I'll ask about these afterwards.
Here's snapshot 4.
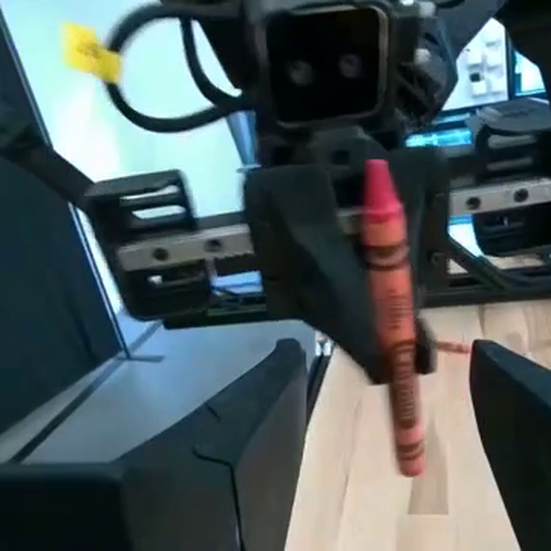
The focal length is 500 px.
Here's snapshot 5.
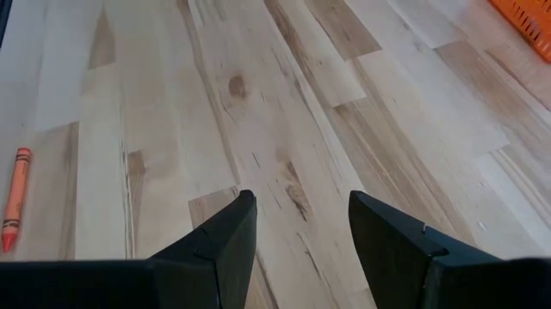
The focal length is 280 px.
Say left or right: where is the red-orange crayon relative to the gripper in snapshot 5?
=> left
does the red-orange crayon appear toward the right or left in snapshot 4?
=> right
